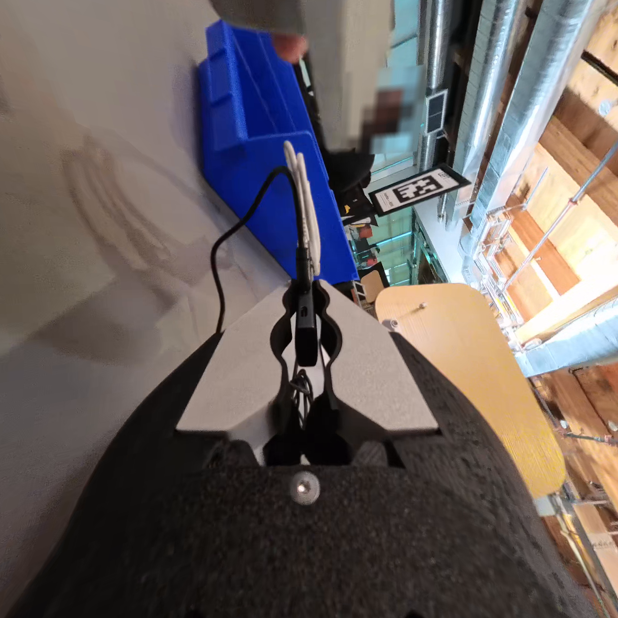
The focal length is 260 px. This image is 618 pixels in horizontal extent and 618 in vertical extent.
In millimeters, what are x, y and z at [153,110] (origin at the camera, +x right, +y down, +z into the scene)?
(-115, -147, 191)

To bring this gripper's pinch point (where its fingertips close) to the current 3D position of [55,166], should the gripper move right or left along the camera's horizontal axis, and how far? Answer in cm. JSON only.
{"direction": "left", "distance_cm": 10.6}

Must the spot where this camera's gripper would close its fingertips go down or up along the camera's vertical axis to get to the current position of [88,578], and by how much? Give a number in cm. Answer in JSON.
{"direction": "down", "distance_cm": 5.6}

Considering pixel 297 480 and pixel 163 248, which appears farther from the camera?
pixel 163 248

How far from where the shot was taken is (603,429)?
3701 mm

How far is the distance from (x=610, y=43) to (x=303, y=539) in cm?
426.6

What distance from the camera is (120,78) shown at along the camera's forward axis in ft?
0.545

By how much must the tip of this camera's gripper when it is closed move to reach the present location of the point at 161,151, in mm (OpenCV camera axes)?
(-104, -97, 32)

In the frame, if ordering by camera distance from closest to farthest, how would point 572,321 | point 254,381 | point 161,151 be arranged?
point 254,381, point 161,151, point 572,321

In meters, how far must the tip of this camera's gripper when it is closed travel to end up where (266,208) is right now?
0.157

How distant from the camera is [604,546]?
350.9 cm

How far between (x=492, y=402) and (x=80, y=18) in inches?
22.92

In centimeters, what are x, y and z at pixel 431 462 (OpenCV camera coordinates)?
(2.7, 3.4, 5.7)

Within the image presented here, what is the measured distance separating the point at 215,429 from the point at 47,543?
0.214 feet

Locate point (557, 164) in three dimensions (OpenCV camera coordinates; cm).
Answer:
(275.8, -160.5, 288.3)

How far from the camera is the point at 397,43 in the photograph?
407.3cm

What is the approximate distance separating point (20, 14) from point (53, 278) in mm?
124

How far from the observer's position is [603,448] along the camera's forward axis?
12.076 feet

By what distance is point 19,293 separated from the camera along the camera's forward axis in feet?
0.280

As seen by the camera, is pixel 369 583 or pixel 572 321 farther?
pixel 572 321

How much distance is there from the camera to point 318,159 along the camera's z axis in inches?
8.72

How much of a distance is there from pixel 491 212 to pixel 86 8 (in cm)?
502.6

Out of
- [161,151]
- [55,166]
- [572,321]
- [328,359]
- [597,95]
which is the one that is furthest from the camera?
[572,321]

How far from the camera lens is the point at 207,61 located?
0.254 meters

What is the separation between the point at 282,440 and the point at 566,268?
4.901 m

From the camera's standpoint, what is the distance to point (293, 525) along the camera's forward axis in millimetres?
45

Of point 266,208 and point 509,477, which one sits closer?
point 509,477
